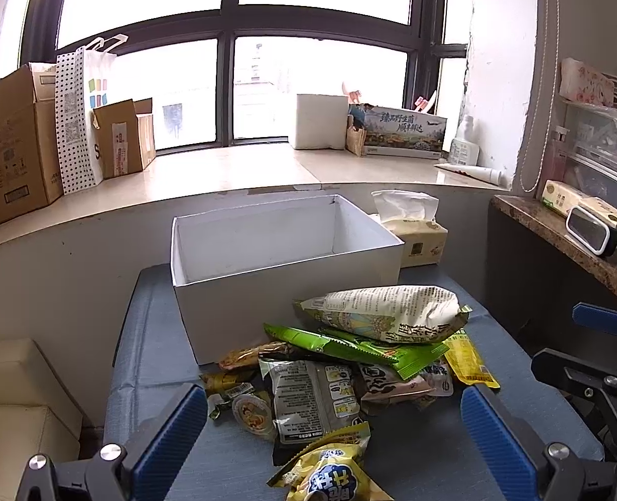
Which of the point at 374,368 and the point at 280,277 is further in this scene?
the point at 280,277

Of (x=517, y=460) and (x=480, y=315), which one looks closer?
(x=517, y=460)

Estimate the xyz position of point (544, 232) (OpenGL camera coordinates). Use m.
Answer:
(0.525, 0.063, -0.547)

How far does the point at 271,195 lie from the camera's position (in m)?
0.578

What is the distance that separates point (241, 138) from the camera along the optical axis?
3.435ft

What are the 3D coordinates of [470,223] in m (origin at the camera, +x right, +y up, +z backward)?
(0.421, 0.084, -0.733)

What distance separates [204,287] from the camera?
31.0cm

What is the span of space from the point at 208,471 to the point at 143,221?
0.450 m

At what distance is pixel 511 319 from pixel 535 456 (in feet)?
4.096

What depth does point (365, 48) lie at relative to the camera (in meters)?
0.990

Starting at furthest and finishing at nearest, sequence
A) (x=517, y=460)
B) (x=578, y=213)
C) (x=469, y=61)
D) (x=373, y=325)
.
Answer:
(x=469, y=61) → (x=578, y=213) → (x=373, y=325) → (x=517, y=460)

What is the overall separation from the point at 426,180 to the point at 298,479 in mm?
663

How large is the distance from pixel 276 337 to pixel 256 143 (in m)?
0.869

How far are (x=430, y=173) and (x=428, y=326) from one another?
23.56 inches

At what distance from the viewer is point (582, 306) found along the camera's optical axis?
0.171m

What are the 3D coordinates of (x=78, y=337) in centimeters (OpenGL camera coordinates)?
(-56.8, -18.2, -57.4)

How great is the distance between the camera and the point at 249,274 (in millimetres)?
324

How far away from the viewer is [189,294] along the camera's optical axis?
306mm

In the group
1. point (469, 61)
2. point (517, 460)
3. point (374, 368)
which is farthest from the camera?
point (469, 61)

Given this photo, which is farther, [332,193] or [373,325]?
[332,193]

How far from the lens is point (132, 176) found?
710 millimetres

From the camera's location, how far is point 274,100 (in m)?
1.022

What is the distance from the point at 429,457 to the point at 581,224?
611mm
